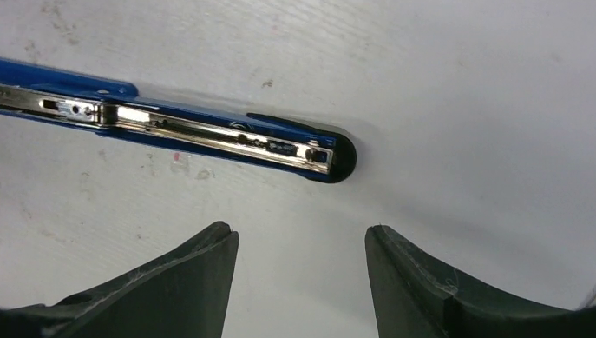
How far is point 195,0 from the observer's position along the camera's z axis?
0.214 metres

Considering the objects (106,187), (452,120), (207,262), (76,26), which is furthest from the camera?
(106,187)

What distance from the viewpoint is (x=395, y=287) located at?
0.343 feet

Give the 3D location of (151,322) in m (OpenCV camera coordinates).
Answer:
(-0.027, 0.029, 0.070)

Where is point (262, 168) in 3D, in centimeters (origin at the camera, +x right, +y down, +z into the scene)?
(-2.1, 0.0, 23.0)

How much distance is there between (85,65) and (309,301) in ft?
0.673

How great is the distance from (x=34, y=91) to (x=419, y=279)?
0.767 ft

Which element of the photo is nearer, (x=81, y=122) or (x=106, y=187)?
(x=81, y=122)

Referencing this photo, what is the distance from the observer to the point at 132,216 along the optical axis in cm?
25.6

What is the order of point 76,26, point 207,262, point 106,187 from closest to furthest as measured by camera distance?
point 207,262
point 76,26
point 106,187

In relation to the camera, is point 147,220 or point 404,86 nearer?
point 404,86

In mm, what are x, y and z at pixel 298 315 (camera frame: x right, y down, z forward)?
(1, 99, 250)

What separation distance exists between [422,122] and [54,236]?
0.264 metres

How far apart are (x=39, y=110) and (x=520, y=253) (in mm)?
291

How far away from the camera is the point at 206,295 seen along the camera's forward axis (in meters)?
0.107

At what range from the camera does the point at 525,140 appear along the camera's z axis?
198 millimetres

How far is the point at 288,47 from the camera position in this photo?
21.1 cm

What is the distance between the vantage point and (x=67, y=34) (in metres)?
0.234

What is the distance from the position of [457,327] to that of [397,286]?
40 millimetres

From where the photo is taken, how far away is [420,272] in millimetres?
89

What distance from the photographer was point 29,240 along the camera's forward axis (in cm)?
27.8

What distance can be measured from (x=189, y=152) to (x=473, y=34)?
0.559 feet

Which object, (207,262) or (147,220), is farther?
(147,220)
